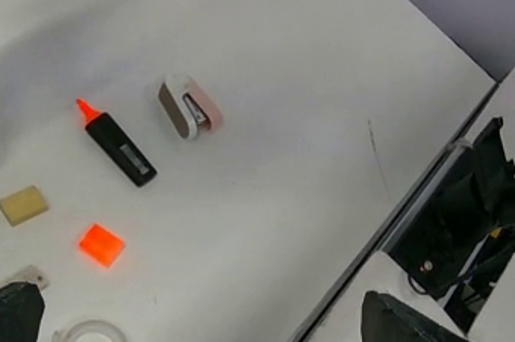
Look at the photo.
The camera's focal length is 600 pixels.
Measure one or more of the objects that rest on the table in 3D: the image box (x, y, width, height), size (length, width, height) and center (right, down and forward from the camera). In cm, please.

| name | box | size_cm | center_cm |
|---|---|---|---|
| black orange highlighter | [77, 98, 81, 88] | [9.7, 2.4, 1.7] | [-13.2, -2.5, 53.8] |

